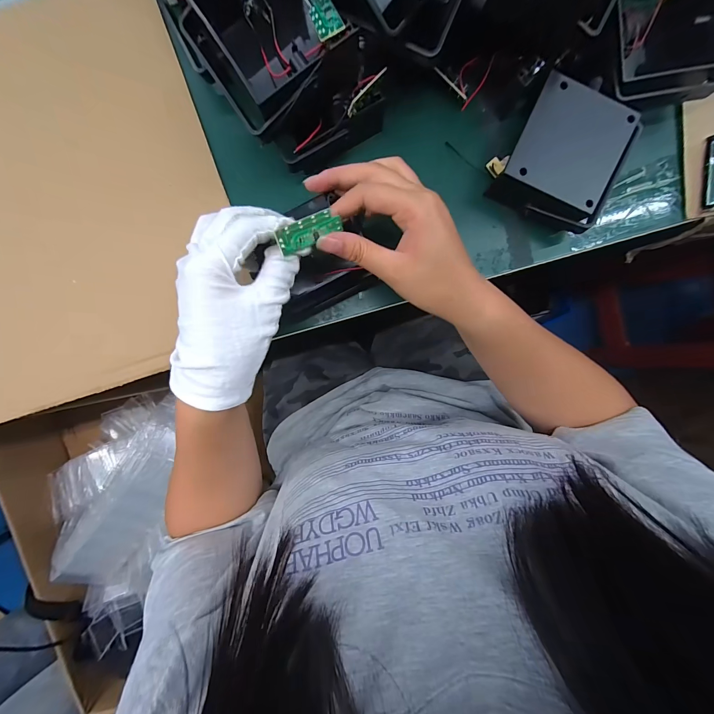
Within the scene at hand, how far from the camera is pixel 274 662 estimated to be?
157 millimetres

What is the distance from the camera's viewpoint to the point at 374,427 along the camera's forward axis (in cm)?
31.9

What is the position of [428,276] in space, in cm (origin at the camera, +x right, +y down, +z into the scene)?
(4.9, -5.5, 21.3)

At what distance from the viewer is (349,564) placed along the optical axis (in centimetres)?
20.2

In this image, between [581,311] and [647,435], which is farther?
[581,311]

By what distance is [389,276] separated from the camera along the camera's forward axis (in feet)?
0.719

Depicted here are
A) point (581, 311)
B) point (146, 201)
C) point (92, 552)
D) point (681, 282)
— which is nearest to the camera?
point (146, 201)

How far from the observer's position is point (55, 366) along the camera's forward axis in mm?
343

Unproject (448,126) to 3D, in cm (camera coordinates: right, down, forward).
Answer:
(8.2, -20.6, 27.7)

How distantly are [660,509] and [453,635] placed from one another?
0.152 meters

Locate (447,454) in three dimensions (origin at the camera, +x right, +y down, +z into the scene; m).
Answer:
(0.073, 0.079, 0.249)

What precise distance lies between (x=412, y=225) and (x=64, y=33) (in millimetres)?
360

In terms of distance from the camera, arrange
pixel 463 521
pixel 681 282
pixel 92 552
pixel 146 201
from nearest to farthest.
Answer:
pixel 463 521 < pixel 146 201 < pixel 92 552 < pixel 681 282

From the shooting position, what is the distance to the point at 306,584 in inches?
7.37

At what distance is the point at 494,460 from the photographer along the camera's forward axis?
234mm

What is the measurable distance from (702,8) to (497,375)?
327mm

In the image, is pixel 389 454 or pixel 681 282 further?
pixel 681 282

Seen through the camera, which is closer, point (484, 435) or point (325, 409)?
point (484, 435)

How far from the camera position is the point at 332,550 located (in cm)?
20.9

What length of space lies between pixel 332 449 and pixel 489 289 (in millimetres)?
201

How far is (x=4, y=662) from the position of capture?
0.671 m

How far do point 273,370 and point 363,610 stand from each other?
337mm

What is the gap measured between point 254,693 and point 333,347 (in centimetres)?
36.4
